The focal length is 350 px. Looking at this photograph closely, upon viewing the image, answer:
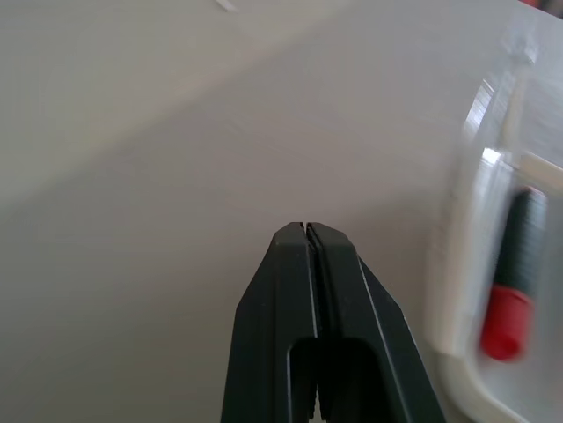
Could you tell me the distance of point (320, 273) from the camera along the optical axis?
7.0 cm

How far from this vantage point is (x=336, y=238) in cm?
7.9

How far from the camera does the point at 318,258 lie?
0.073 meters

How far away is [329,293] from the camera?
0.212ft

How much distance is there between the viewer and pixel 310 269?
70 mm

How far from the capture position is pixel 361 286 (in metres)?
0.065

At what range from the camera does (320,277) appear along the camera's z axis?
7.0cm

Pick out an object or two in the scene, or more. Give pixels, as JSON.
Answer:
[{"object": "red marker", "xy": [508, 307]}]

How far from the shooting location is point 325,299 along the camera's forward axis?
65 mm
